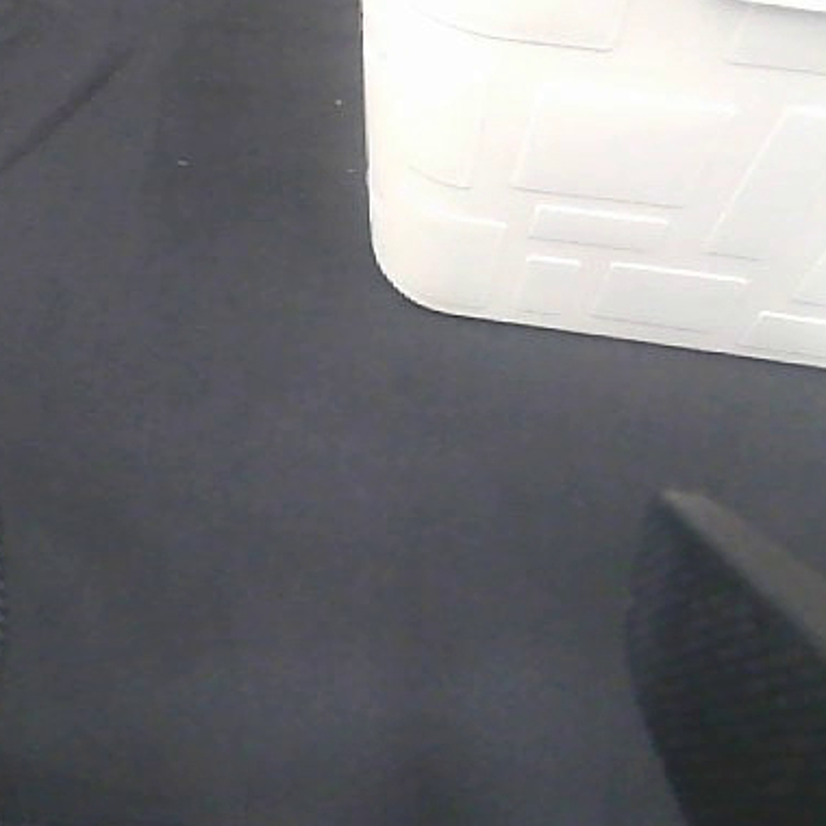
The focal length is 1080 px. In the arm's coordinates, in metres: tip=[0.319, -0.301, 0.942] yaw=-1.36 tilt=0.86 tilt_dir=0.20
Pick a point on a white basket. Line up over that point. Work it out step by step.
White basket: at (644, 155)
Where the gripper would land: (284, 757)
Gap right in the image ≈ 0.087 m
Gap up in the image ≈ 0.131 m
Image right, in the arm's axes = (cos(yaw), sin(yaw)) = (cos(-1.36), sin(-1.36)) = (0.209, -0.978)
Image up, in the arm's axes = (-sin(yaw), cos(yaw)) = (0.978, 0.209)
Move = gap right * image right + gap up * image up = 0.087 * (0.209, -0.978) + 0.131 * (0.978, 0.209) = (0.146, -0.058) m
Goal = tip + move = (0.319, -0.301) + (0.146, -0.058) = (0.465, -0.359) m
Distance to move = sqrt(0.146^2 + (-0.058)^2) = 0.157 m
Already lined up (within 0.02 m)? 0.157 >= 0.02, so no
